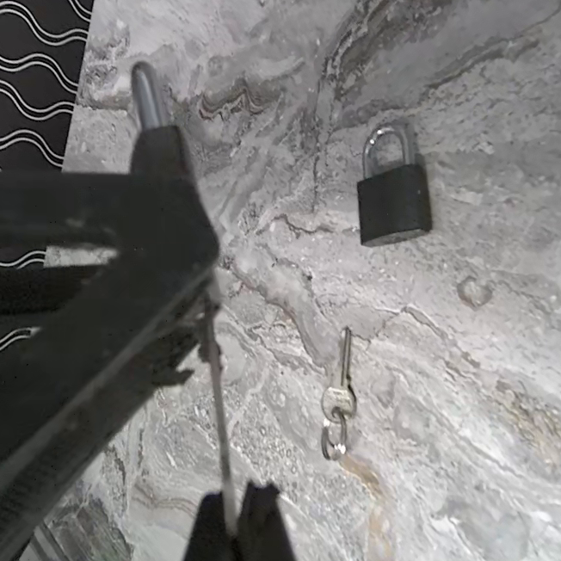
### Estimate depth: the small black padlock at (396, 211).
About 0.246 m

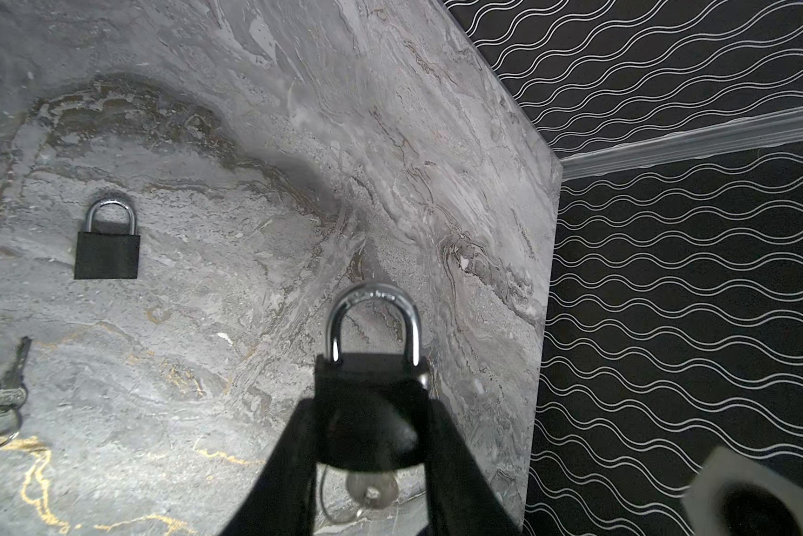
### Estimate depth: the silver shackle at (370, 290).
About 0.090 m

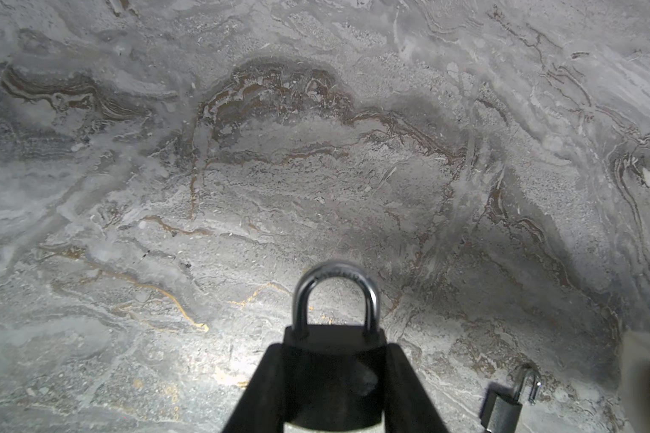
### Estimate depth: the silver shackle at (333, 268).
About 0.084 m

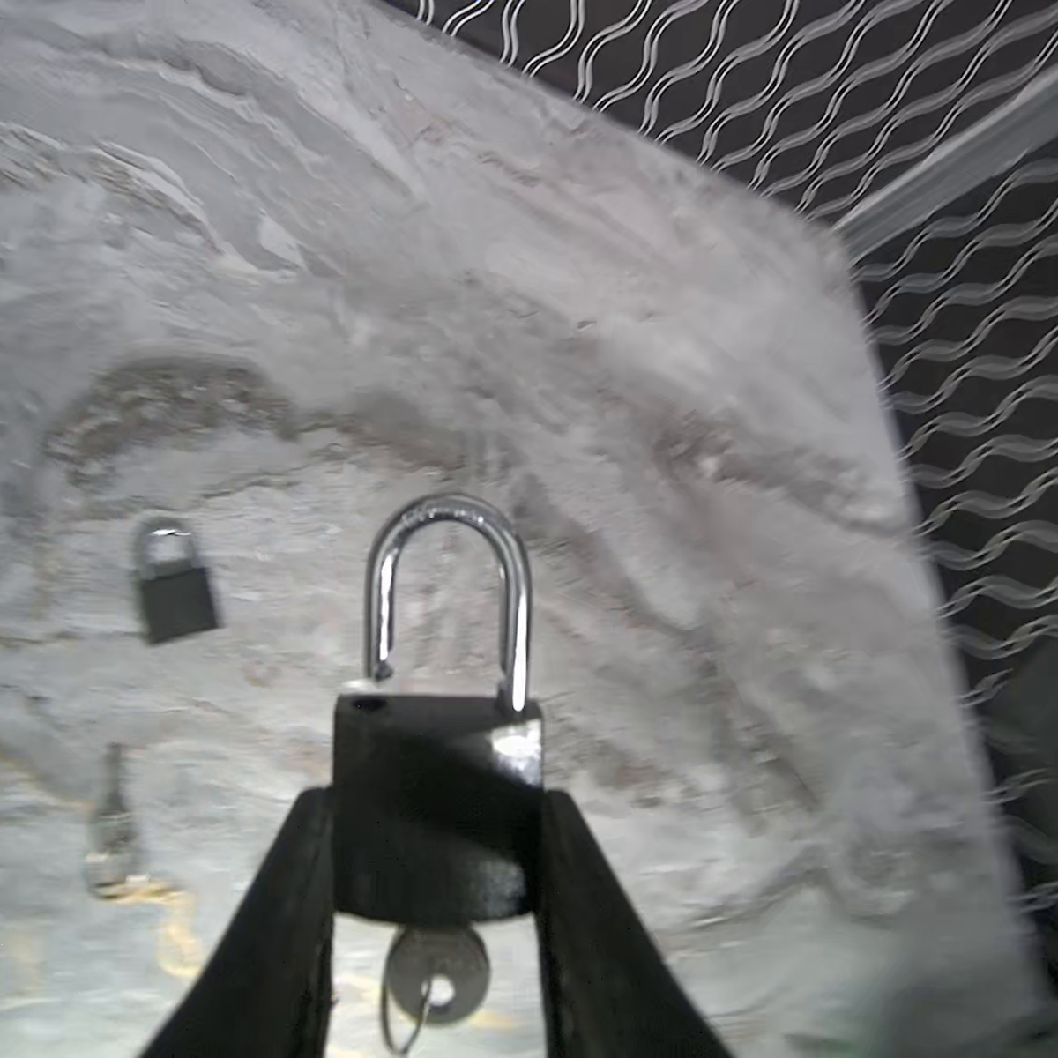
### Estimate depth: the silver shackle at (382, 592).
About 0.096 m

